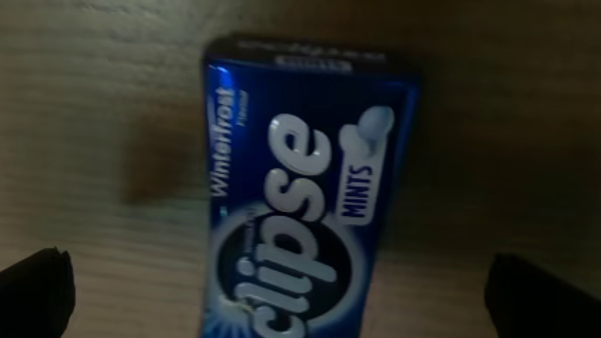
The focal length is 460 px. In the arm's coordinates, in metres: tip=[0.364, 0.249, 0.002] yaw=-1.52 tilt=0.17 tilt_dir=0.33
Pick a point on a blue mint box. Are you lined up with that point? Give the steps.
Blue mint box: pixel (308, 206)
Spot straight below the gripper: (286, 254)
Offset right in the image ≈ 0.004 m
Offset up in the image ≈ 0.019 m
Image right, in the arm's axes = (cos(yaw), sin(yaw)) = (cos(-1.52), sin(-1.52)) = (0.051, -0.999)
Image up, in the arm's axes = (-sin(yaw), cos(yaw)) = (0.999, 0.051)
Move = offset right · image right + offset up · image up = 0.004 · (0.051, -0.999) + 0.019 · (0.999, 0.051) = (0.019, -0.003) m
Target = tip + move = (0.364, 0.249) + (0.019, -0.003) = (0.383, 0.246) m
Length of the move = √(0.019² + (-0.003)²) = 0.019 m
Lined up (within 0.02 m)? 0.019 < 0.02, so yes
